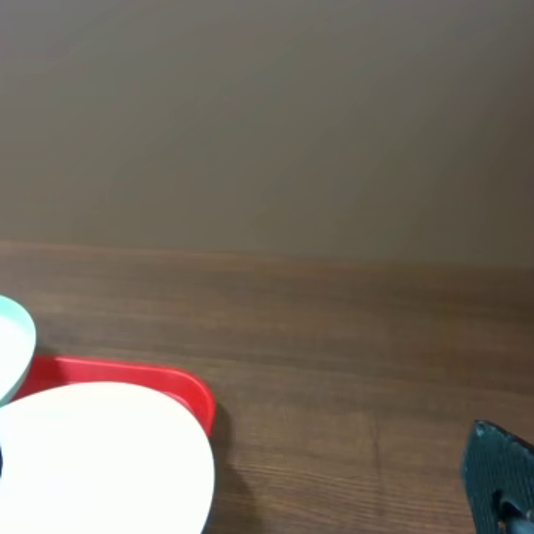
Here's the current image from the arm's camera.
The red tray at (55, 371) — depth? Answer in cm. Format: JSON
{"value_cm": 39.6}
Robot self-check: advance 7 cm in gripper direction; still short of the white plate at (106, 445)? Format: JSON
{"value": true}
The gripper must shift which way to line up with the red tray, left or right? Format: JSON
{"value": "left"}
If I want the jaws centered on the white plate at (106, 445) vertically in the wrist view, how far up or down do I go? Answer in cm. Format: JSON Positive means down.
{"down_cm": 17.0}
Would the gripper have to move left or right to meet the white plate at (106, 445)? Format: JSON
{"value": "left"}
